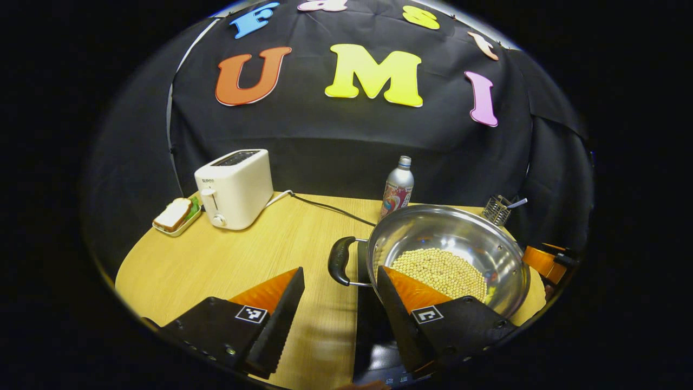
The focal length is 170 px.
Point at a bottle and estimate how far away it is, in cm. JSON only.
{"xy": [398, 187], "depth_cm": 35.1}
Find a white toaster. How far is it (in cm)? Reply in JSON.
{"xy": [234, 187], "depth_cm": 28.0}
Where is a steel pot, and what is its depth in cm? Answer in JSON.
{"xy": [460, 238], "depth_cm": 25.5}
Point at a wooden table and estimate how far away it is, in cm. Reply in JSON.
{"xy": [216, 265], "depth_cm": 22.9}
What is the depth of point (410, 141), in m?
0.526
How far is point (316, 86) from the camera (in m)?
0.437
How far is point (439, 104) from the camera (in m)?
0.463
